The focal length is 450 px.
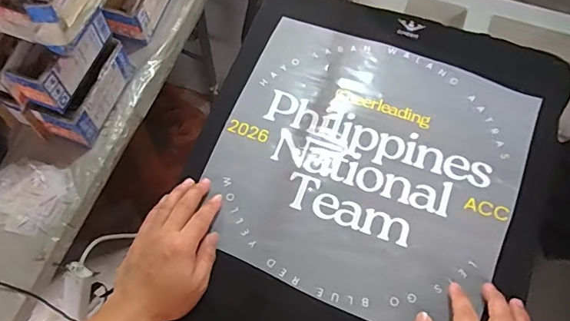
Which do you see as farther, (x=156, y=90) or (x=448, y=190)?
(x=156, y=90)

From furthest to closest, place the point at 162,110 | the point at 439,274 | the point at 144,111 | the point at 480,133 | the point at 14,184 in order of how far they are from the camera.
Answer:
1. the point at 162,110
2. the point at 144,111
3. the point at 14,184
4. the point at 480,133
5. the point at 439,274

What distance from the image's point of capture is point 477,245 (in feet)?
1.687

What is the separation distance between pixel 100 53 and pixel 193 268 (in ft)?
1.321

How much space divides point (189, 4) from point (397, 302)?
2.082 feet

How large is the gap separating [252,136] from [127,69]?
31.2cm

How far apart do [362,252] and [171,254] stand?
209mm

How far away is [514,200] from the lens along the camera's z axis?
21.06 inches

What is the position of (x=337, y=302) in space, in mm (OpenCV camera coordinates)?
(55, 153, 481)

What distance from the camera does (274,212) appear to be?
20.63 inches

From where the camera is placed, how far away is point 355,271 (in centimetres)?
49.7

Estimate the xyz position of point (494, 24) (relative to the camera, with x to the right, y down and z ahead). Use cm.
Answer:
(35.5, -23.0, 82.6)

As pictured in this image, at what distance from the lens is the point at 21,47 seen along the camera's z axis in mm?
596

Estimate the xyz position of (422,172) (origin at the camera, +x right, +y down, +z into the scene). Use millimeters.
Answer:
(160, 15, 551)

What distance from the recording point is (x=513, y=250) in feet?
1.680

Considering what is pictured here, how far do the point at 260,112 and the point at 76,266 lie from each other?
403 mm

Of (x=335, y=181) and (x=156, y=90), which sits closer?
(x=335, y=181)

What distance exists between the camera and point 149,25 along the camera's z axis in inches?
30.36

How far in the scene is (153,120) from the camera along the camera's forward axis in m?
1.434

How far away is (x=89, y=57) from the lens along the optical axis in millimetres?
655

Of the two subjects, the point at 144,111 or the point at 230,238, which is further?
the point at 144,111

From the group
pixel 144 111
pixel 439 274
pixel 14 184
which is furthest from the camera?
pixel 144 111

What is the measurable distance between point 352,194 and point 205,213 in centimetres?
17.3
